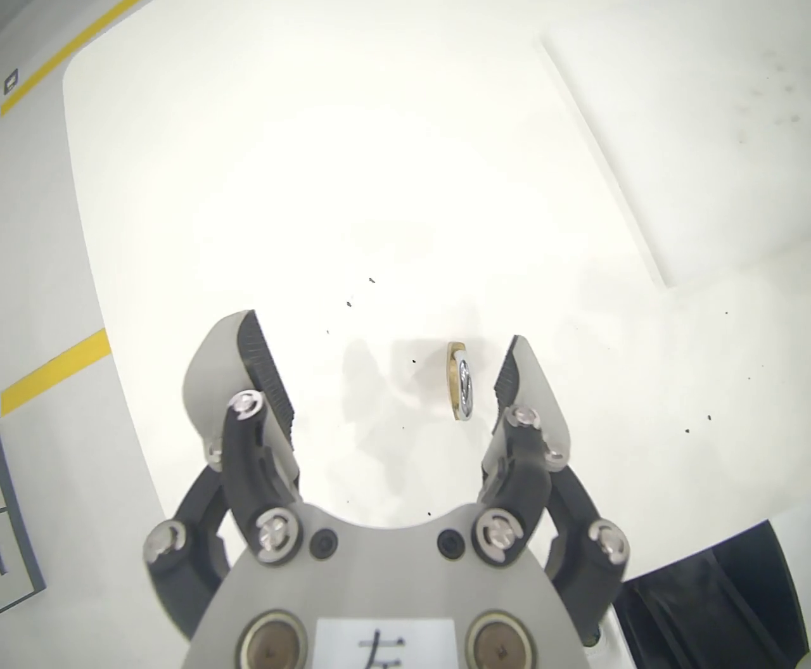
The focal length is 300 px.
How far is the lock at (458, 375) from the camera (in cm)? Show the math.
Physical size ≈ 5.1 cm
Edges: (455, 342), (464, 420)
Size in pixels = √((464 − 455)² + (420 − 342)²) = 79 px
Distance = focal length × physical size / size in pixels = 300 × 5.1 / 79 = 19.4 cm
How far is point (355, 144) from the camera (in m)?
0.22
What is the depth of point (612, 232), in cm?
19.8
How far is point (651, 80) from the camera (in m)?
0.19
